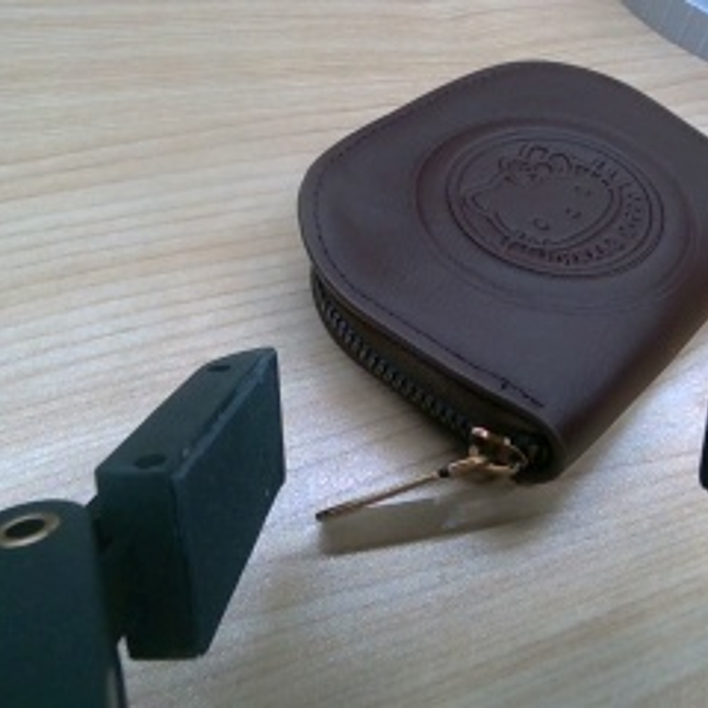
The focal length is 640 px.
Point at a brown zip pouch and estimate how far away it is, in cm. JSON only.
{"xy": [535, 225], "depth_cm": 13.9}
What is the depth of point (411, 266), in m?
0.129
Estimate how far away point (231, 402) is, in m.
0.081
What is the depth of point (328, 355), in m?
0.144
